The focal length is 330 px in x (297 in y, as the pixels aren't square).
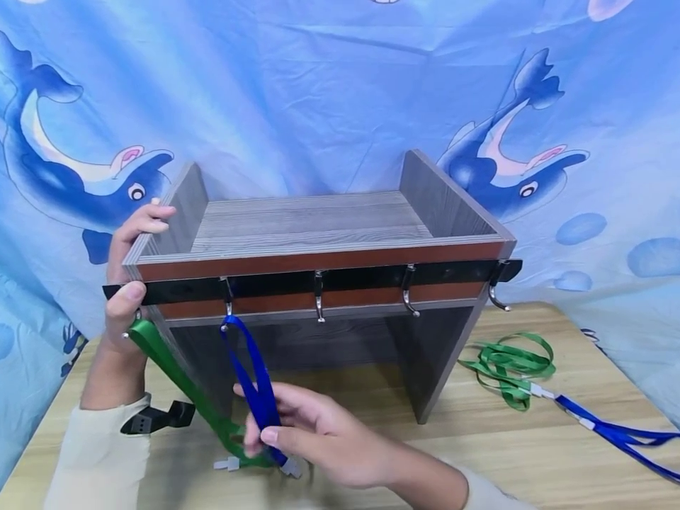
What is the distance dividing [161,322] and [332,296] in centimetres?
16.9

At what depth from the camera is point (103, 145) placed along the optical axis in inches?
15.95

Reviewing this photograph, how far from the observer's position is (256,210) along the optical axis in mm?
478

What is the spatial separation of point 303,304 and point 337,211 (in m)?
0.207

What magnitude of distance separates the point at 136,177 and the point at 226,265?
1.018ft

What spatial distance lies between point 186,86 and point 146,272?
283 millimetres

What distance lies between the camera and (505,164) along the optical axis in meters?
0.527

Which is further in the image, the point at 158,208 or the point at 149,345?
the point at 158,208

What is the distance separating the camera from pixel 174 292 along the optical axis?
26.8cm

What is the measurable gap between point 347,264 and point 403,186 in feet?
0.930

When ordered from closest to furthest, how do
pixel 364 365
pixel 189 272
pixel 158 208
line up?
pixel 189 272
pixel 158 208
pixel 364 365

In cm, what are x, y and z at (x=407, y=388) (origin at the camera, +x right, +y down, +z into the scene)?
(11.4, 25.4, 57.9)

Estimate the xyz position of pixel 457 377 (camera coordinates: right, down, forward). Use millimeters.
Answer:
(207, 241, 611)

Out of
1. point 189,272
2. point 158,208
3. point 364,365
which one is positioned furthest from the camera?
point 364,365

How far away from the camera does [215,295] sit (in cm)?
27.3

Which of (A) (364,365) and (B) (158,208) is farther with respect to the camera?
(A) (364,365)

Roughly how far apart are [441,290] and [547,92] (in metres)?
0.315

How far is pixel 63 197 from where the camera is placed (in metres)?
0.429

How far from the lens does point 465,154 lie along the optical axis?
0.508 metres

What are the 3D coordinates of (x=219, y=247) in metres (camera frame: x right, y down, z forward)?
(-0.147, -0.010, 0.385)

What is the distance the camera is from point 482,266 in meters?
0.336

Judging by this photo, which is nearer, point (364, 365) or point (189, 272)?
point (189, 272)

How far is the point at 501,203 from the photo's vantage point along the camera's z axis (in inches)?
22.61
